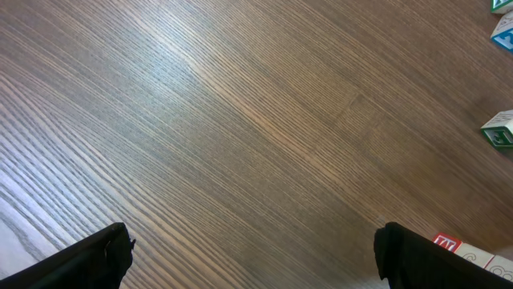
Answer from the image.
distance camera the pale wooden cube at <498, 128>
Measure in centimeters. Round it. Say it as you would aloud. Twenty-seven centimetres
Could you tell me how far to the left or right the pale wooden cube at <498, 128> is from the fingers? Measure in centimeters. Round it. Say it as you would aloud. Twenty-five centimetres to the right
